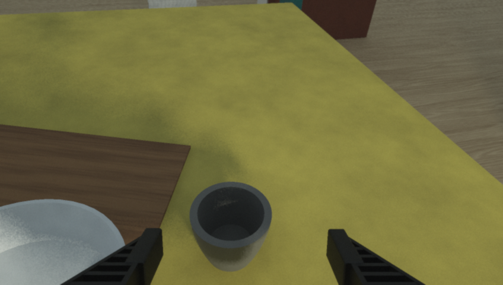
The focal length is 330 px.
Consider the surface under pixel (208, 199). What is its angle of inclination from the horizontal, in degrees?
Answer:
85
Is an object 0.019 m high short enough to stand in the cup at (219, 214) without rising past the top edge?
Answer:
yep
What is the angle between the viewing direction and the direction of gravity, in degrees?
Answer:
50
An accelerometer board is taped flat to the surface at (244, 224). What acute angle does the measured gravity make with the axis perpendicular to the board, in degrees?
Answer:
74
